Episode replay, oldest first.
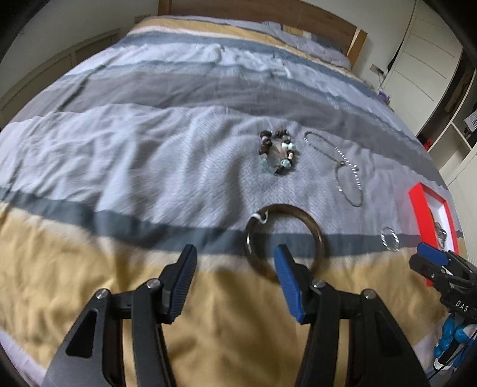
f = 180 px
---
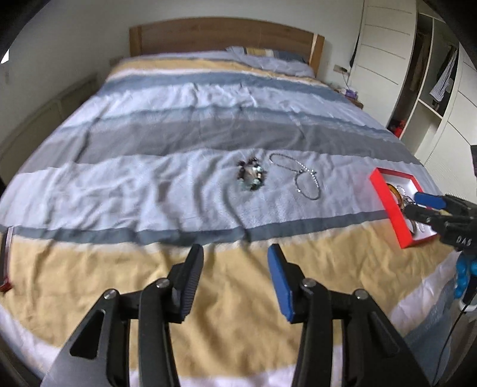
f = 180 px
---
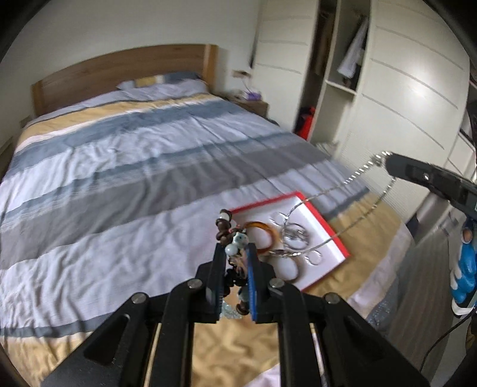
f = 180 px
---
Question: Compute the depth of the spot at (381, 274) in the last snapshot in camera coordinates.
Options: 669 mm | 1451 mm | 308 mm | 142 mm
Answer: 308 mm

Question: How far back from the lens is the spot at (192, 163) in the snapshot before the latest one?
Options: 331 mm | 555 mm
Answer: 331 mm

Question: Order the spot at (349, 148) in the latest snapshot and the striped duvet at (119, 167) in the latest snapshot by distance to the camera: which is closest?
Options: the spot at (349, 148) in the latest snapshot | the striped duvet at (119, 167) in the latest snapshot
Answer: the striped duvet at (119, 167) in the latest snapshot

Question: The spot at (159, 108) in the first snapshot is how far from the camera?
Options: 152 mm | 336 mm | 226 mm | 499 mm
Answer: 226 mm

